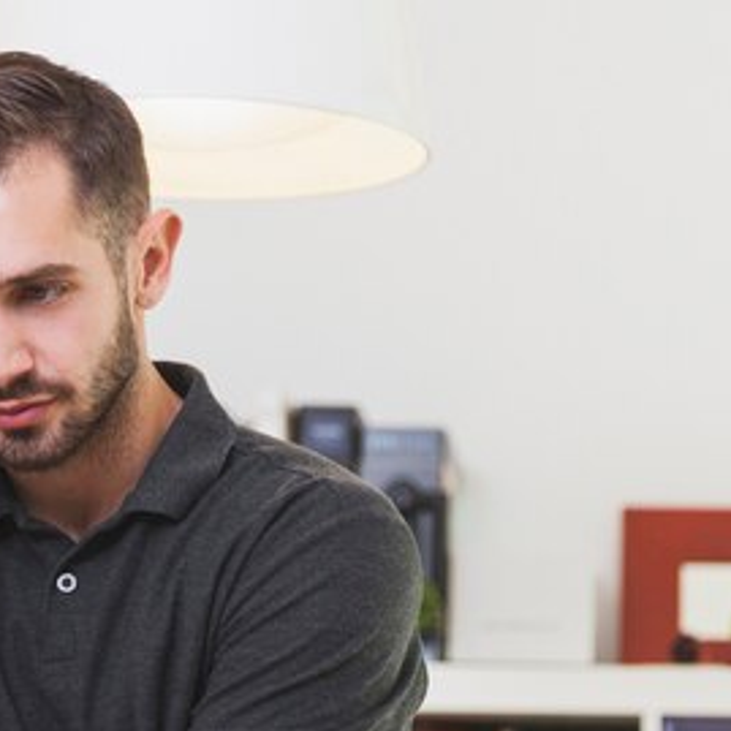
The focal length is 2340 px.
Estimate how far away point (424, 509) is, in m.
3.459
